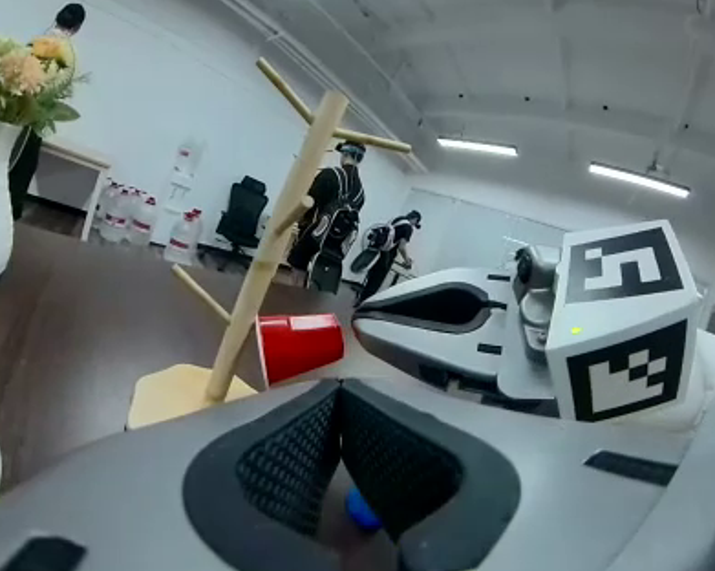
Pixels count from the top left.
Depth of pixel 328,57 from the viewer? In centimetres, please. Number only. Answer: 289
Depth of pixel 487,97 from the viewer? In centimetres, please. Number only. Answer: 331
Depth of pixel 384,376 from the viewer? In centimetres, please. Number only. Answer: 55
